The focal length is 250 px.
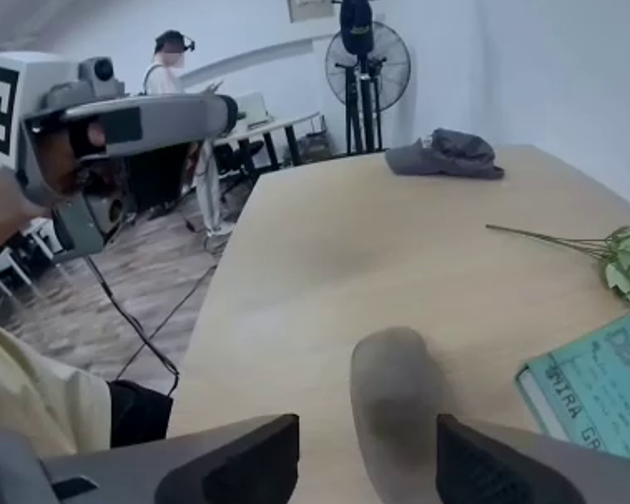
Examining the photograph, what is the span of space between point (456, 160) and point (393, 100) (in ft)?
6.805

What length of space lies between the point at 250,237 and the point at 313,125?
2.853 meters

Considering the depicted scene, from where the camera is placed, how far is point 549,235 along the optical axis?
0.354m

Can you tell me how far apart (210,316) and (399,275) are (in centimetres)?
30.6

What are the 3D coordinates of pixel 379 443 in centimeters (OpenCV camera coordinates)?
(4.7, 15.1, 16.2)

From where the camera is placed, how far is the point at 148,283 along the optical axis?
79.13 inches

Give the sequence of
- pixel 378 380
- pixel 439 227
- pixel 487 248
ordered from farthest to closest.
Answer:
pixel 439 227 → pixel 487 248 → pixel 378 380

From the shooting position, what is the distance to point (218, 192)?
6.889ft

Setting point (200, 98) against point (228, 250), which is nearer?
point (200, 98)

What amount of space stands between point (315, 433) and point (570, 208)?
679 mm

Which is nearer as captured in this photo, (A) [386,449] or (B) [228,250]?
(A) [386,449]

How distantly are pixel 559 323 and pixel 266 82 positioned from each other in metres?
3.614

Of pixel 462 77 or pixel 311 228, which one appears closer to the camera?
pixel 311 228

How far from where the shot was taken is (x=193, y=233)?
2486 millimetres

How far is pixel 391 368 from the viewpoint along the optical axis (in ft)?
0.661

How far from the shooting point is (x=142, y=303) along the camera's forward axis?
182.0 centimetres

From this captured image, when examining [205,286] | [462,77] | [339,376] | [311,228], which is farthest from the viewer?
[205,286]

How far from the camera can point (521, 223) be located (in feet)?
1.298

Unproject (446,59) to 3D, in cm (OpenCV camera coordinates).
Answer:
(77.0, -127.1, 131.3)

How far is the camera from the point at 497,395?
0.191 meters

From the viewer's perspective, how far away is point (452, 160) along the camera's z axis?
58.1 cm

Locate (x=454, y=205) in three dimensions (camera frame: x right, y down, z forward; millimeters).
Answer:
(290, -106, 486)

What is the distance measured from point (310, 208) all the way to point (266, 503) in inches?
22.41
